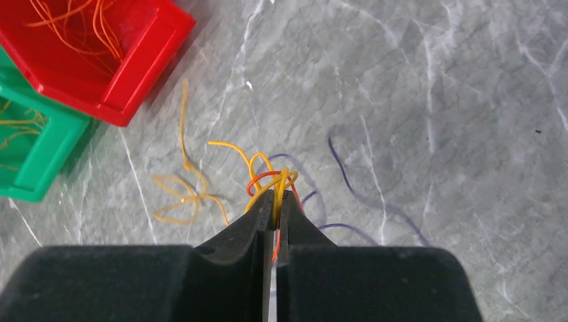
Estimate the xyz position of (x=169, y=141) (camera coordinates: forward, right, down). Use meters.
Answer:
(0.285, -0.117, -0.018)

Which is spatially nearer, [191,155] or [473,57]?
[473,57]

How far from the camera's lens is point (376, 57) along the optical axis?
218 mm

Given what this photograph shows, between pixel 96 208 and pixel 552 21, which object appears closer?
pixel 552 21

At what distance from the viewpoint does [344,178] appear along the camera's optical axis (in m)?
0.231

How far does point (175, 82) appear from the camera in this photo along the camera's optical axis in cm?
27.8

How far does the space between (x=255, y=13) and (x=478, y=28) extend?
0.555ft

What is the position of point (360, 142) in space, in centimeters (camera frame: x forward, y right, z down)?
(22.6, 5.5, -1.3)

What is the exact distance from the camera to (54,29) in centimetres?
27.4

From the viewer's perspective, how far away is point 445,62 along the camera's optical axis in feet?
0.665

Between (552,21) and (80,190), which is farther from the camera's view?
(80,190)

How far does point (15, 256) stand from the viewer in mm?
379

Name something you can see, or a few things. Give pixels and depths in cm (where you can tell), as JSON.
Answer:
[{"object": "green bin", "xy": [33, 154], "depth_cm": 28.4}, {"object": "counter", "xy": [469, 100], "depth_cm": 20.0}, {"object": "cables", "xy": [268, 176]}]

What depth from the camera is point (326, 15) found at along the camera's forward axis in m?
0.228

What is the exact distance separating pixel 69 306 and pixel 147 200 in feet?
0.981

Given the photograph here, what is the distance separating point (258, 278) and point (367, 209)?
0.173 meters

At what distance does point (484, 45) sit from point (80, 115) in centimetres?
34.8

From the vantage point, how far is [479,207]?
20.2cm
